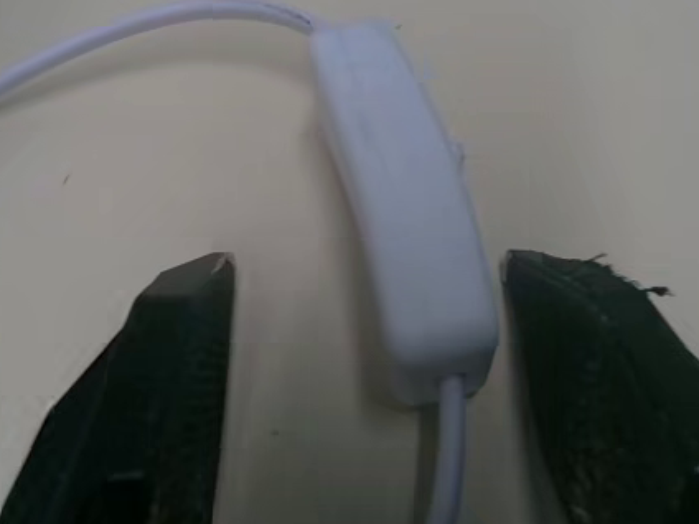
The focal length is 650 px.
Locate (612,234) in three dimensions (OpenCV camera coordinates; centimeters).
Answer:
(4.3, -0.5, 10.7)

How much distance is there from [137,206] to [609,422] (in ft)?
0.283

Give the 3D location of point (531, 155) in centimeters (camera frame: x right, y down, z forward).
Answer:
(3.3, -1.9, 11.8)

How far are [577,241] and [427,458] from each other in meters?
0.043

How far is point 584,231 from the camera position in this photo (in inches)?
4.26

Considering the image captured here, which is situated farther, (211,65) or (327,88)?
(211,65)

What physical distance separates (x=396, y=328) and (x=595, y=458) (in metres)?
0.027

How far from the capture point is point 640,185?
0.369 feet

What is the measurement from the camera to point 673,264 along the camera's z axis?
10.3cm

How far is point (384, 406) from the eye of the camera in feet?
0.325

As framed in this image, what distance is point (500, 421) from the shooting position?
0.098m

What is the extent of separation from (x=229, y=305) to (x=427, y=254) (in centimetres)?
3.7

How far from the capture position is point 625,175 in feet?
0.374

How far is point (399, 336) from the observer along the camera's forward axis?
0.263 ft

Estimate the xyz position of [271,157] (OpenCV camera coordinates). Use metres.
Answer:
(-0.015, -0.020, 0.121)

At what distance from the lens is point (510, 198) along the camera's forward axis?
11.3cm

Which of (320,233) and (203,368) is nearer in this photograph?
(203,368)

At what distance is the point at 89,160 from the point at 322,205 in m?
0.048

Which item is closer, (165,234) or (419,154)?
(419,154)

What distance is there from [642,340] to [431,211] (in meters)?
0.029

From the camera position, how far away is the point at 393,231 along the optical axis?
3.34 inches
